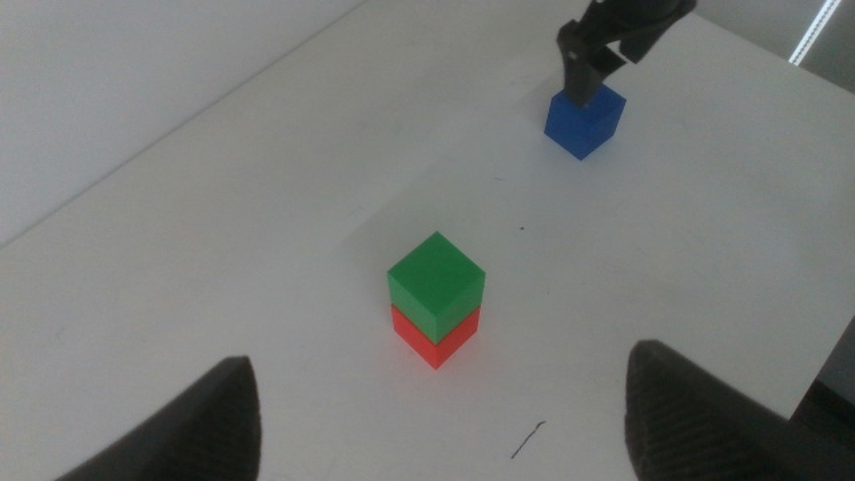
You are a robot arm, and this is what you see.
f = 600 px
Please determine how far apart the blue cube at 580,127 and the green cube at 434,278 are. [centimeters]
25.8cm
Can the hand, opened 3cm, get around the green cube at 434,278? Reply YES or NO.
NO
